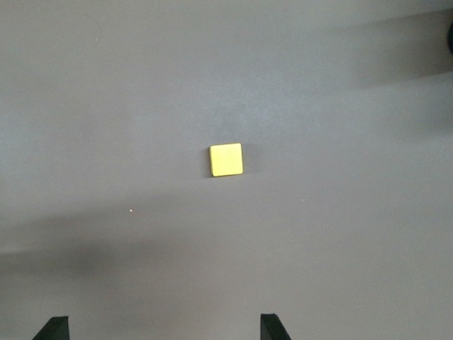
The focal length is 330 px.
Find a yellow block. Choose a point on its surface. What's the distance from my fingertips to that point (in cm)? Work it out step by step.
Where the fingertips would meet: at (165, 321), depth ≈ 16.4 cm
Yellow block: at (226, 155), depth ≈ 52.8 cm
Ahead = object depth − fingertip depth = 52.8 − 16.4 = 36.4 cm
Right of the fingertips ≈ 7.6 cm
Down from the fingertips ≈ -13.6 cm
Distance = √(ahead² + right² + down²) = √(36.4² + 7.6² + (-13.6)²) = 39.6 cm
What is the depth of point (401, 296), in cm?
60.2
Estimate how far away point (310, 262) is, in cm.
59.7
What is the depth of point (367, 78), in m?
0.541
